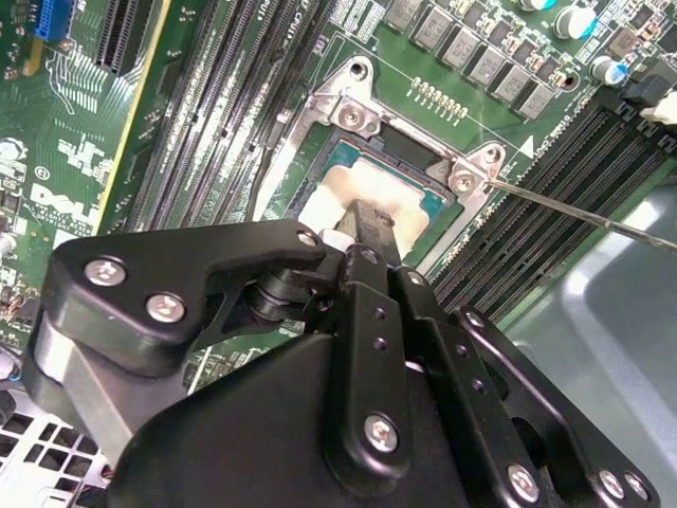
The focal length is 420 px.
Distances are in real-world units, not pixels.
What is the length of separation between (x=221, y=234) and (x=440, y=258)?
105 millimetres

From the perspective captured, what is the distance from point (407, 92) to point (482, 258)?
7.5cm

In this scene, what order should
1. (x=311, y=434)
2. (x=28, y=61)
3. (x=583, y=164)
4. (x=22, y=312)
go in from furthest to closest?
1. (x=22, y=312)
2. (x=583, y=164)
3. (x=28, y=61)
4. (x=311, y=434)

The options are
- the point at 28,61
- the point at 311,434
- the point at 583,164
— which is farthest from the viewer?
the point at 583,164

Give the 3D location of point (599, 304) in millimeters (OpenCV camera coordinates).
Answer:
(104, 21, 165)

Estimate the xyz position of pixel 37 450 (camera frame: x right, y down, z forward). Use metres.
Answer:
(-0.167, 0.111, 0.231)

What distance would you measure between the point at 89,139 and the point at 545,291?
0.629 feet

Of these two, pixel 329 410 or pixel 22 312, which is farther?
pixel 22 312

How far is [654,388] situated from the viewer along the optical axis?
13.3 cm

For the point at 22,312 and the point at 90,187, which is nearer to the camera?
the point at 90,187

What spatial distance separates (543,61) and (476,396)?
0.363ft

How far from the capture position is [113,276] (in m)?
0.068

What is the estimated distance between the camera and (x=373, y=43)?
131 millimetres

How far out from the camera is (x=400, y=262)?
5.42 inches

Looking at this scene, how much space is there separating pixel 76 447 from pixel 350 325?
0.792ft

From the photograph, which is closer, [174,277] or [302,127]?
[174,277]

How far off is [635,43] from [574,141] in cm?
3.2

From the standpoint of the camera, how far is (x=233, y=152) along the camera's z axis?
0.487ft

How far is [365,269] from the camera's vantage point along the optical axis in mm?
115

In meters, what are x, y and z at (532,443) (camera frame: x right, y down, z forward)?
(0.045, 0.045, 0.096)

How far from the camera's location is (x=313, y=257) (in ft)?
0.356

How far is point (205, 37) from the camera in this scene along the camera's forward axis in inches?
5.06

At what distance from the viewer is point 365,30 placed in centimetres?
12.9
